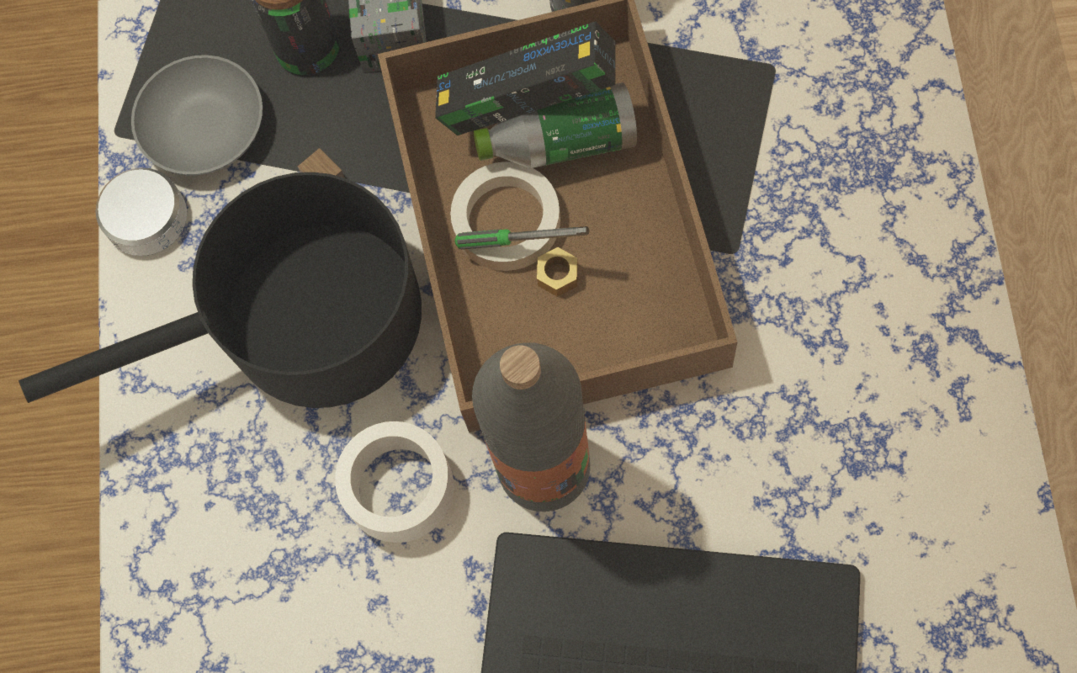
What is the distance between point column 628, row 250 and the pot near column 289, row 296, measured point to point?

About 0.34 m.

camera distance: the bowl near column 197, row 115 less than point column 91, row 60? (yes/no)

Yes.

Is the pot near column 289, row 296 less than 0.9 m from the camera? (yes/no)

No.

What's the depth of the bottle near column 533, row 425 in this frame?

About 1.17 m.

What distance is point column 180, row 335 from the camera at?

About 1.37 m.

